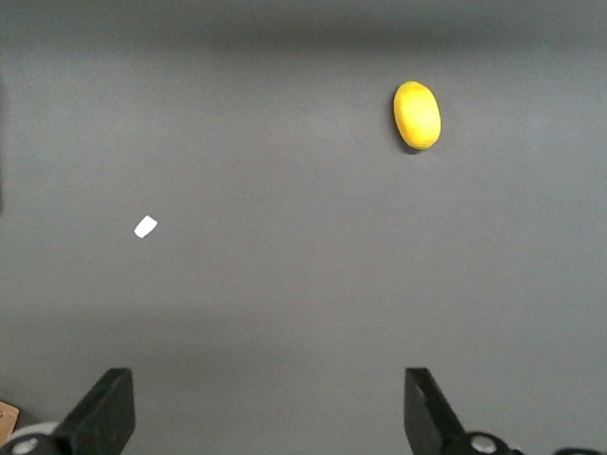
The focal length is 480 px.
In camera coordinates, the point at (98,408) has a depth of 12.0 cm.
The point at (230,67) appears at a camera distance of 55.9 cm.
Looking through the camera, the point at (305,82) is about 56.3 cm away.
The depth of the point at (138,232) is 58.1 cm.
